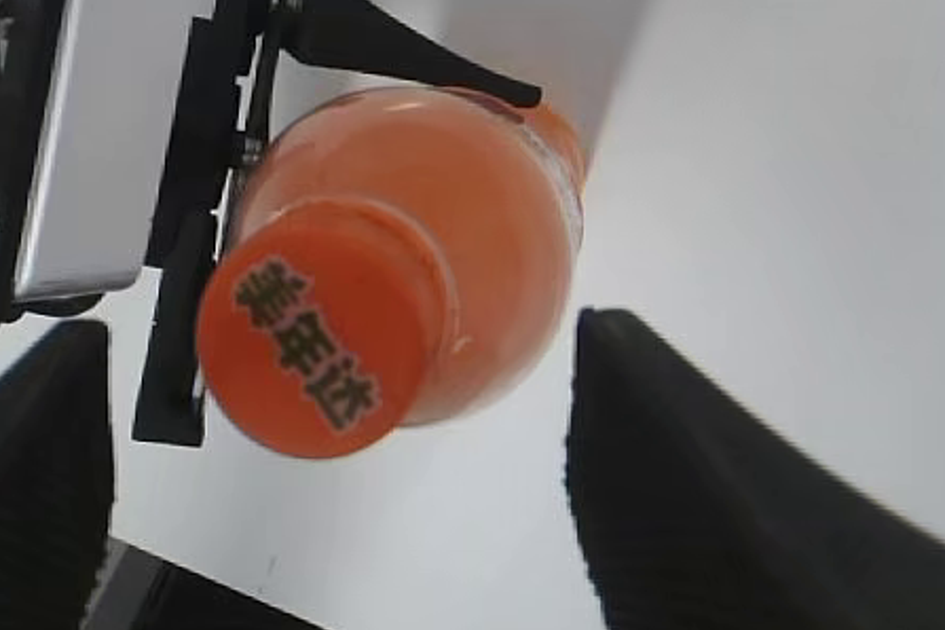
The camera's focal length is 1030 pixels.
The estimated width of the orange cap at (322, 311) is 3.3 cm.
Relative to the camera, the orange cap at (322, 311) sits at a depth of 12.3 cm.
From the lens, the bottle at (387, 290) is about 12.3 cm away.
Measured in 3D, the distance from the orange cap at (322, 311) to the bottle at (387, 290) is 0.8 cm.
